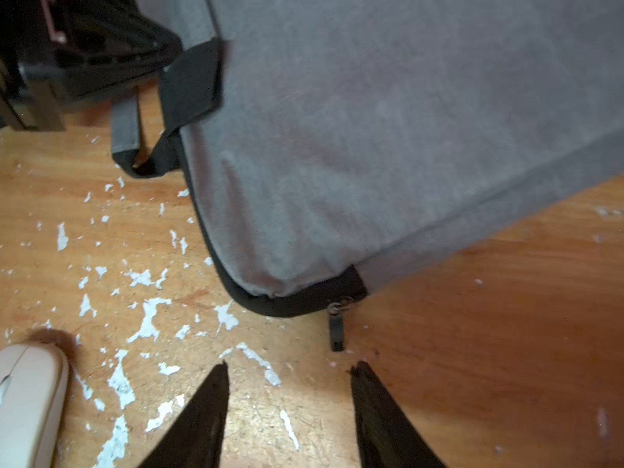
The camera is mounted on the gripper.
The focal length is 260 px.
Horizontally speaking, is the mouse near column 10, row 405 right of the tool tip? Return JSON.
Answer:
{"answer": false}
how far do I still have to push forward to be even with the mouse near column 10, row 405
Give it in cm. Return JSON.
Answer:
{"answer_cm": 3.1}
